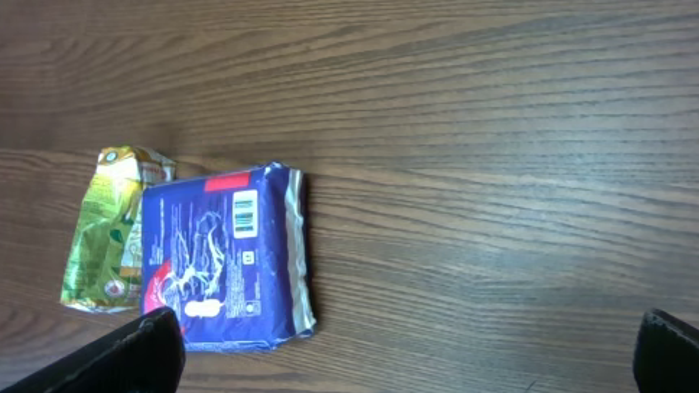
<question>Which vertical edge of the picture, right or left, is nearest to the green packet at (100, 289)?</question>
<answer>Left.</answer>
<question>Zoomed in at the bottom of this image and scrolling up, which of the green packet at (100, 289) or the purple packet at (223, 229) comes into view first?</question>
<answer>The green packet.</answer>
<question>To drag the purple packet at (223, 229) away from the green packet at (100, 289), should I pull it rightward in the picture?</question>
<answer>Yes.</answer>
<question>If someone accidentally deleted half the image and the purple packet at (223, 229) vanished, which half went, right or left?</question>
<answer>Left.</answer>
